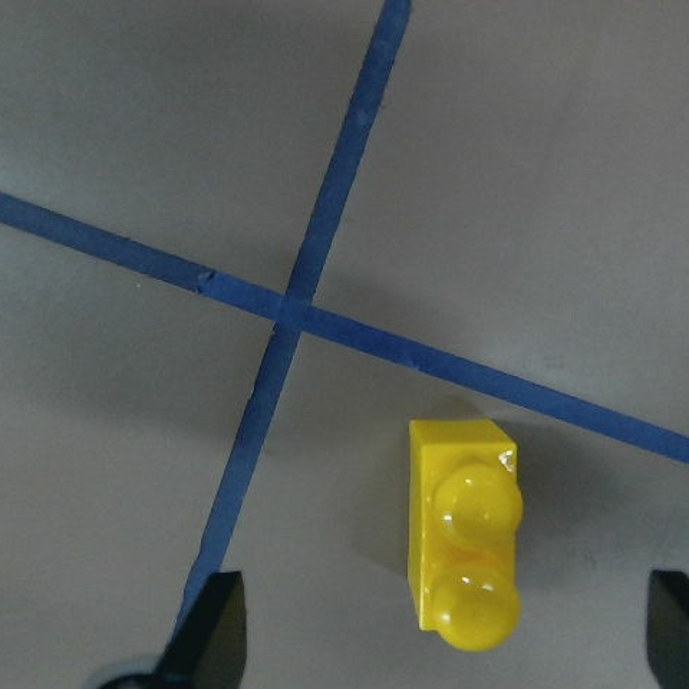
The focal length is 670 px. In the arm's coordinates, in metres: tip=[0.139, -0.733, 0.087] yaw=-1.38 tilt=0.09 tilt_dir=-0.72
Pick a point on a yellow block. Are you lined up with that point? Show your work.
Yellow block: pixel (467, 498)
Spot straight below the gripper: (430, 525)
Gap right in the image ≈ 0.010 m
Gap up in the image ≈ 0.010 m
Image right, in the arm's axes = (cos(yaw), sin(yaw)) = (cos(-1.38), sin(-1.38)) = (0.190, -0.982)
Image up, in the arm's axes = (-sin(yaw), cos(yaw)) = (0.982, 0.190)
Move = gap right × image right + gap up × image up = 0.010 × (0.190, -0.982) + 0.010 × (0.982, 0.190) = (0.012, -0.008) m
Target = tip + move = (0.139, -0.733) + (0.012, -0.008) = (0.151, -0.741) m
Distance to move = √(0.012² + (-0.008)²) = 0.014 m
Lined up (within 0.02 m)? 0.014 < 0.02, so yes
